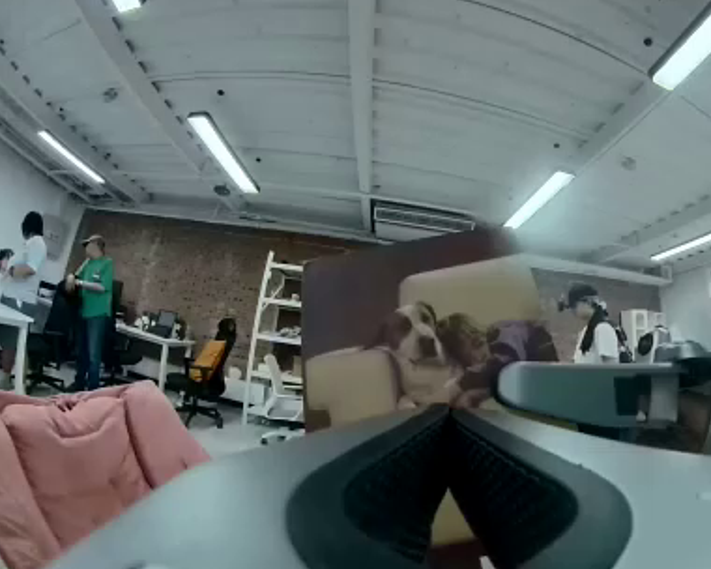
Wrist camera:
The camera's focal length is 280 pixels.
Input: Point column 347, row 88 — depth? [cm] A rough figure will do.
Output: Around 216 centimeters.
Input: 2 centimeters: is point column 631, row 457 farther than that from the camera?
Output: Yes.
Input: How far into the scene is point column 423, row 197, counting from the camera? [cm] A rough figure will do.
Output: Around 356 centimeters.
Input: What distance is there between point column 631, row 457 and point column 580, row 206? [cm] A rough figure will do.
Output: Around 408 centimeters.
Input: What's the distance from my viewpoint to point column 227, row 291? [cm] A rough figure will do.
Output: Around 446 centimeters.
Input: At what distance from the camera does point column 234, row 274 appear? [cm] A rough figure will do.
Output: Around 451 centimeters.
